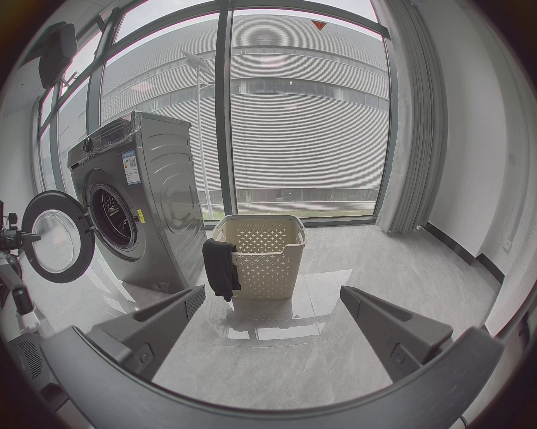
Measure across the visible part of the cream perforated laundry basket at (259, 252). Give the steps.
Actual size ≈ 41.1 cm
Endpoints: (259, 214), (259, 299)
Apparent size = 299 − 214 = 85 px
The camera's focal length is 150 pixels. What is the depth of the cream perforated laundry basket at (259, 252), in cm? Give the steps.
Distance from the camera = focal length × actual size / apparent size = 150 × 41.1 / 85 = 72.5 cm
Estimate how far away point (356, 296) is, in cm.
7.9
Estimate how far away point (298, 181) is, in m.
1.201
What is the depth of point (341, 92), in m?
0.874
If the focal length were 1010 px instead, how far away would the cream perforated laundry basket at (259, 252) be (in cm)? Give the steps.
Distance from the camera = focal length × actual size / apparent size = 1010 × 41.1 / 85 = 488.4 cm
